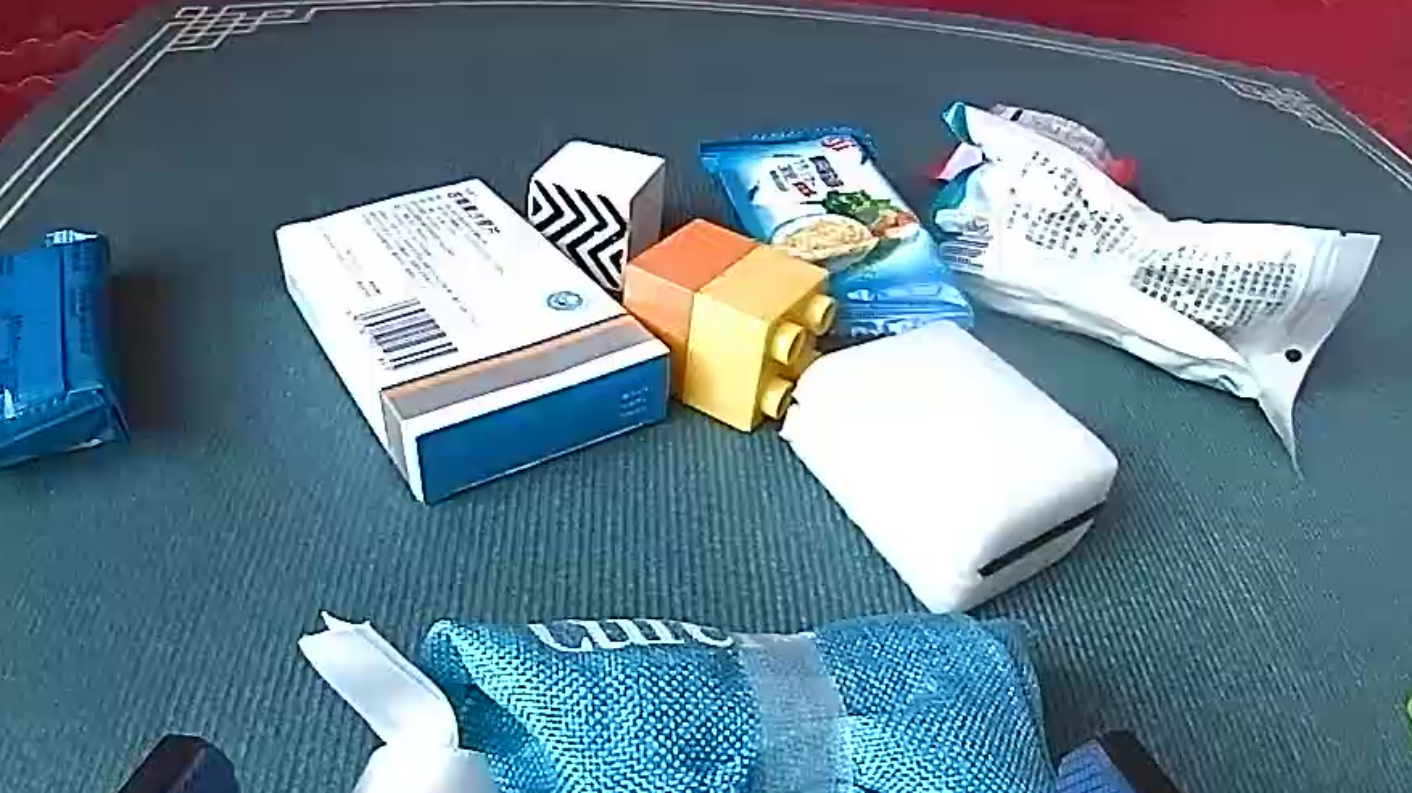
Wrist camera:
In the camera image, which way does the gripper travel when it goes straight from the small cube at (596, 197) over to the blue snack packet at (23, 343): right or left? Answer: left
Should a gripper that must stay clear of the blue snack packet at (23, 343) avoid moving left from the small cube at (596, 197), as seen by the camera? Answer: yes
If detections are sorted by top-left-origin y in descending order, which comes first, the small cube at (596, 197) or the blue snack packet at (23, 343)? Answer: the blue snack packet
